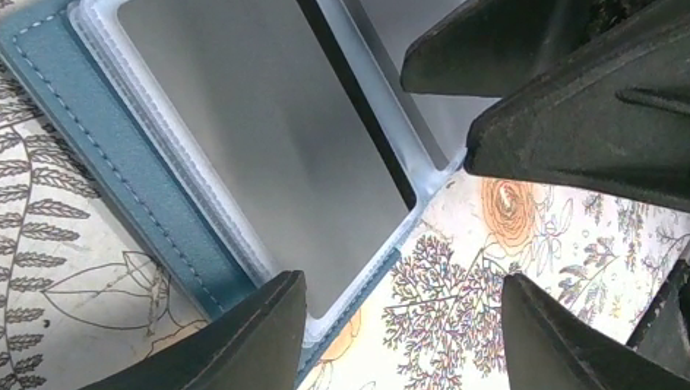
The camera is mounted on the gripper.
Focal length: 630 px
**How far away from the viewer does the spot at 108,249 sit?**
138 millimetres.

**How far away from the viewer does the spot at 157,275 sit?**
144 millimetres.

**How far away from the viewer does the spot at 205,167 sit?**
143 millimetres.

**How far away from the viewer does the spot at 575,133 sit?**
135 millimetres.

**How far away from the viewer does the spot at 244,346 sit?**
99 millimetres.

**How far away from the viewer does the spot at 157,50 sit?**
138 millimetres.

